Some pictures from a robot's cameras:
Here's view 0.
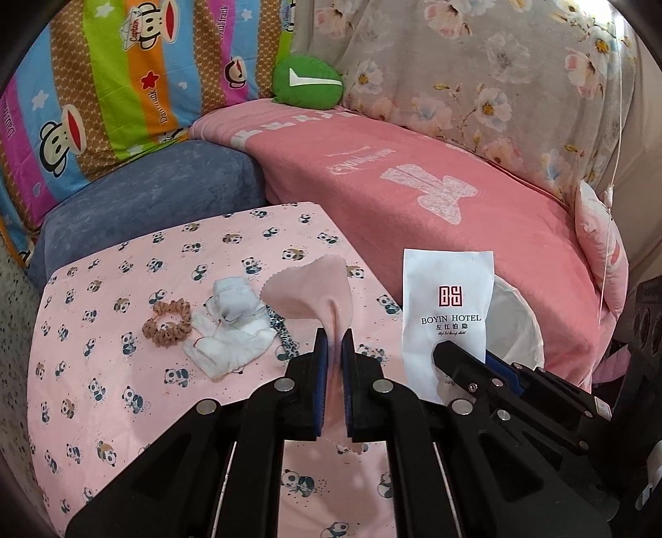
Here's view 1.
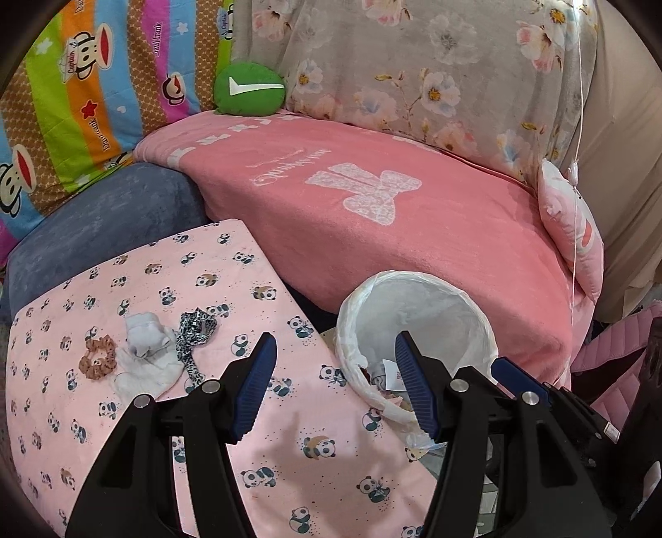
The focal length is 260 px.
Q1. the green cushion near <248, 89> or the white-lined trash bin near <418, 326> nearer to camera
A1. Going with the white-lined trash bin.

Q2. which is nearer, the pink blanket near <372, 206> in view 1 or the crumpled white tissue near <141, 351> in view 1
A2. the crumpled white tissue

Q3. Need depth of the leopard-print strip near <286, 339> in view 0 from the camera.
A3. 29.9 centimetres from the camera.

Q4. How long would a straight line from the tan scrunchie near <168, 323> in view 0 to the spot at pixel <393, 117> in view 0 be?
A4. Roughly 116.1 centimetres in a straight line.

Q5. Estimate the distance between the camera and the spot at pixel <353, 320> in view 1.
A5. The depth is 33.0 centimetres.

